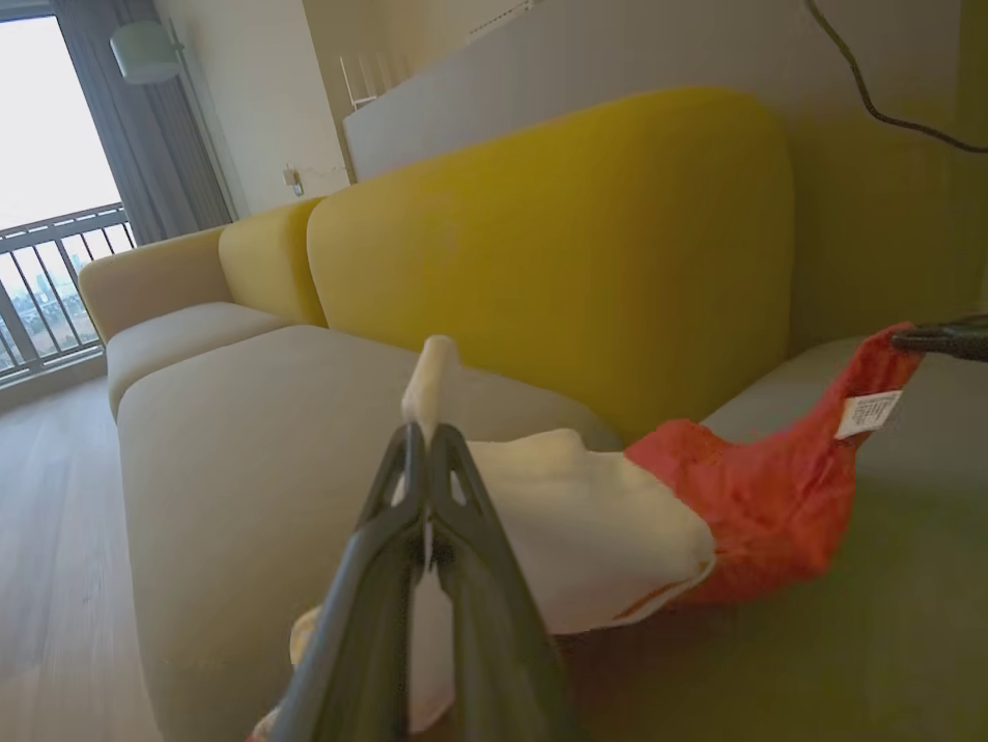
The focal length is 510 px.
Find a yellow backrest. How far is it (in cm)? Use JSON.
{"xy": [577, 245], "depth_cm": 62.7}
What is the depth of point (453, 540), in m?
0.079
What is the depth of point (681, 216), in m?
0.566
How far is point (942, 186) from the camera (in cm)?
54.9
